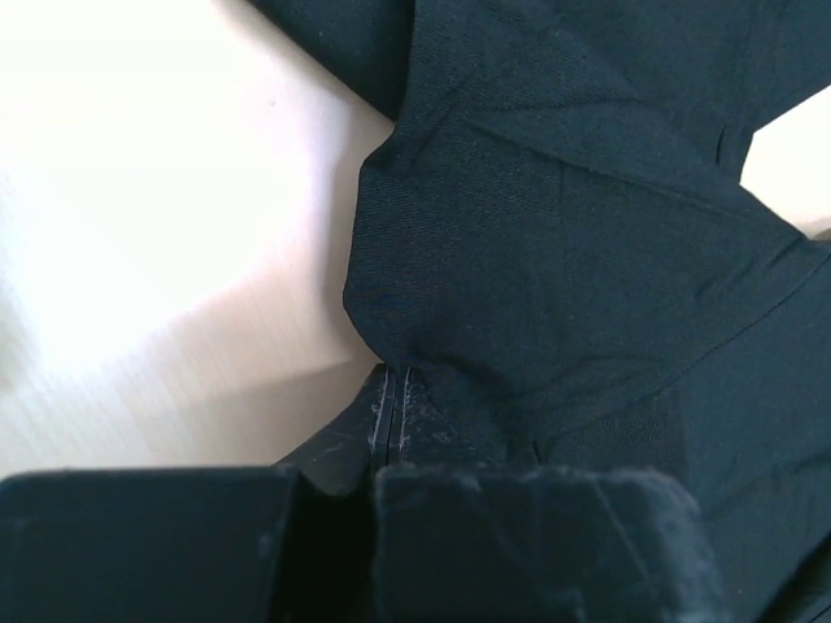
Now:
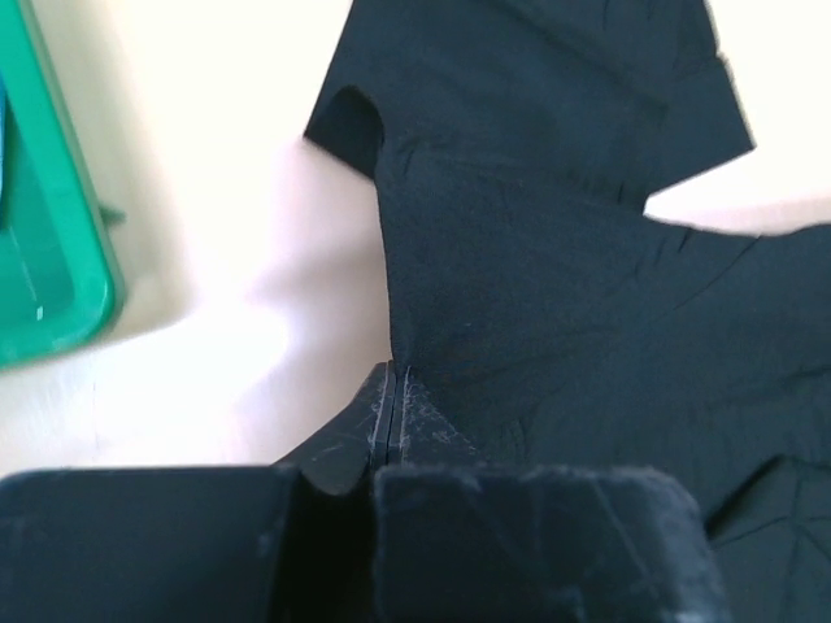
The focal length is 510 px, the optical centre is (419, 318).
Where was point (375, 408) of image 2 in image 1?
on the gripper
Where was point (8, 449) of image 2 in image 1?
out of view
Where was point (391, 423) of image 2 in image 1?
on the gripper
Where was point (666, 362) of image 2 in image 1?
[731, 383]
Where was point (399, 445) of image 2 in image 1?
on the gripper
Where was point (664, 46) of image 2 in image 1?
out of view
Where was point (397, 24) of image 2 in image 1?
out of view
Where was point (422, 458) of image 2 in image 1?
on the gripper
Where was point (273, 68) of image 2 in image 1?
out of view
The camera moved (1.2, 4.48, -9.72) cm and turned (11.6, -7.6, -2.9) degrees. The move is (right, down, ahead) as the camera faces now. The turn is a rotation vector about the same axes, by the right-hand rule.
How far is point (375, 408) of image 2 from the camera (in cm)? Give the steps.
Match in image 1: it moves with the camera, so can't triangulate
Depth ≈ 10.6 cm
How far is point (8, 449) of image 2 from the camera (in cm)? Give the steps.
Match in image 1: out of view, so can't triangulate
Depth ≈ 21.1 cm
